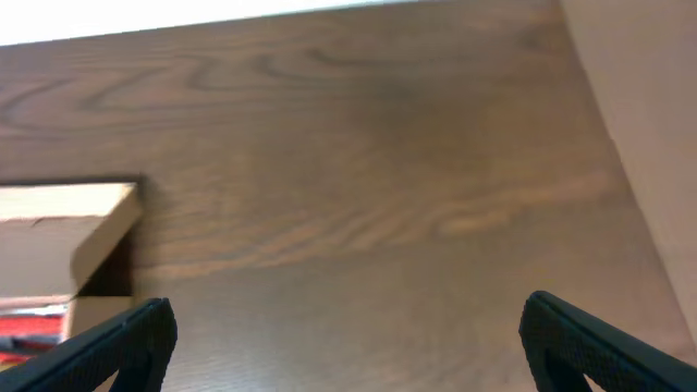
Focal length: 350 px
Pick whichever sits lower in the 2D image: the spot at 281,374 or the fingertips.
The spot at 281,374.
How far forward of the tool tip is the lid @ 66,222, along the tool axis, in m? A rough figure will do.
Approximately 0.27 metres.
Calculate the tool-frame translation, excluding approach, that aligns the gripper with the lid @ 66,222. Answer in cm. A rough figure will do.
Left by 31 centimetres, then down by 12 centimetres.
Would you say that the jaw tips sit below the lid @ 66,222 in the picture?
Yes.
